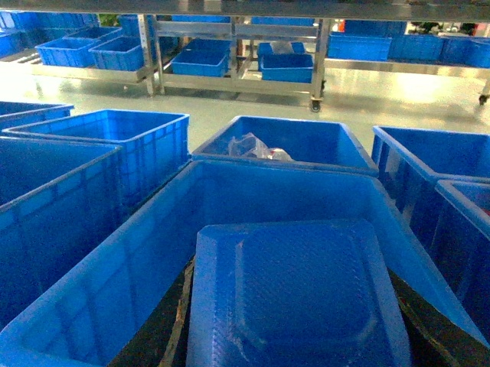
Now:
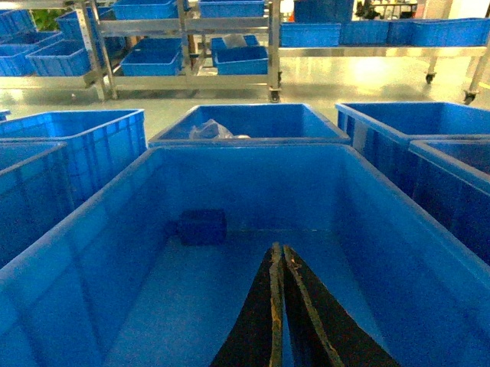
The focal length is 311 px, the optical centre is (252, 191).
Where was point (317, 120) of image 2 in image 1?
[351, 145]
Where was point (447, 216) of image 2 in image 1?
[463, 260]
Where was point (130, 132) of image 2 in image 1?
[175, 136]
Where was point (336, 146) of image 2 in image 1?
[364, 177]
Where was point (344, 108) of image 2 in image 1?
[381, 133]
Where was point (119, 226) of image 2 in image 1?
[161, 233]
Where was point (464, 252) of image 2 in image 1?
[455, 305]
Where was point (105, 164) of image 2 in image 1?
[151, 165]
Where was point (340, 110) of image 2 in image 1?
[376, 134]
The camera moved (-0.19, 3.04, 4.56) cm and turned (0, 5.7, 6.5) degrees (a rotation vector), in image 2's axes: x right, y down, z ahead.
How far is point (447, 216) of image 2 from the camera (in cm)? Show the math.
Same point in image 1: (463, 260)
Lens distortion: small
Corrected for the turn = (463, 260) rotated by (0, -5.7, -6.5) degrees = (426, 235)
Disparity in x = 426 - 447 = -21 px
Pixels from centre = 426 - 252 = 174 px
Depth = (focal length × move right - pixels from centre × move ahead) / disparity = (311 × (-0.19) - 174 × 4.56) / (-21) = (-59.09 - 793.44) / (-21) = -852.53 / (-21) = 40.6 cm
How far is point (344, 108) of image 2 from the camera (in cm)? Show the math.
Same point in image 1: (381, 133)
Lens distortion: small
Corrected for the turn = (381, 133) rotated by (0, -5.7, -6.5) degrees = (339, 123)
Disparity in y = 123 - 108 = 15 px
Pixels from centre = 123 - 191 = -68 px
Depth = (focal length × move down - pixels from centre × move ahead) / disparity = (311 × 3.04 - (-68) × 4.56) / 15 = (945.44 - (-310.08)) / 15 = 1255.52 / 15 = 83.7 cm
